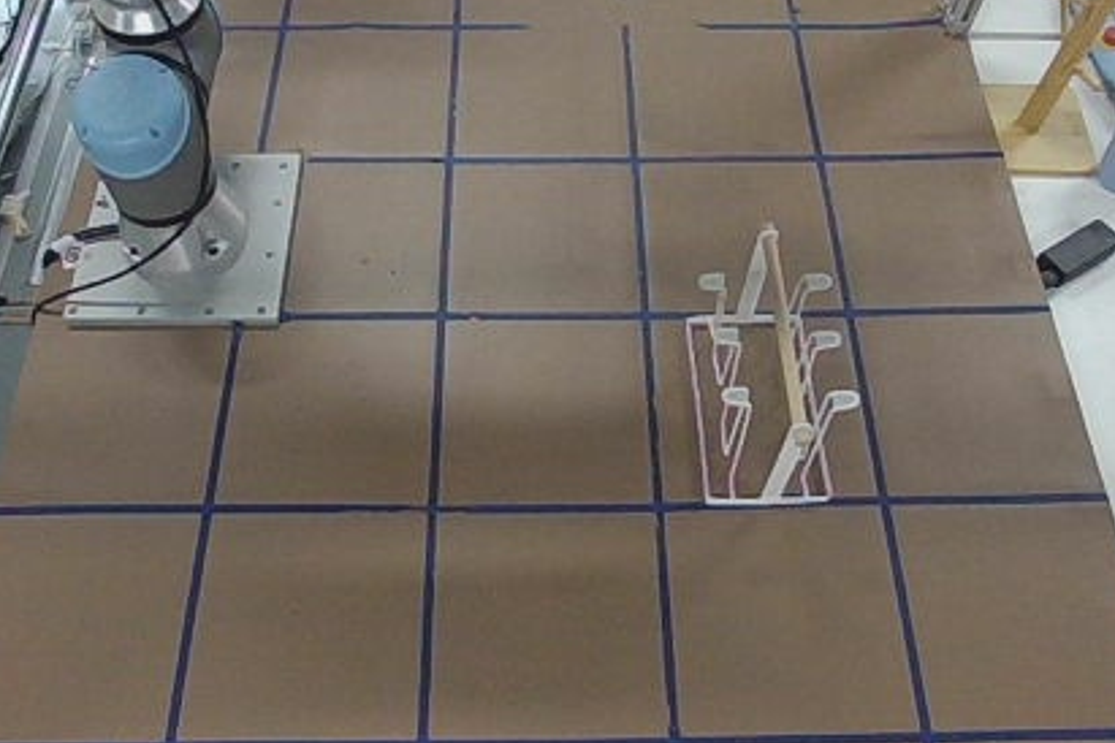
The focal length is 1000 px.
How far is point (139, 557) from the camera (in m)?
1.036
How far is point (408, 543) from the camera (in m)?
1.044
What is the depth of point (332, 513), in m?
1.061
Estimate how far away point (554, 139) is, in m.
1.315
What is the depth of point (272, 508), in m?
1.064
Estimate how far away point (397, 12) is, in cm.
143.9
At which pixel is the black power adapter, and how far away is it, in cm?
(1075, 253), 128.4 cm
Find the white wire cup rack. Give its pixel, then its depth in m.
(763, 416), 1.111 m
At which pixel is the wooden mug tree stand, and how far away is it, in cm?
(1053, 123), 140.3 cm
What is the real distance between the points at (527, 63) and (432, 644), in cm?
80.8
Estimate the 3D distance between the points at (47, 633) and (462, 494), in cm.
43.8
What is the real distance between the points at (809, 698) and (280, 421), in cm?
62.8
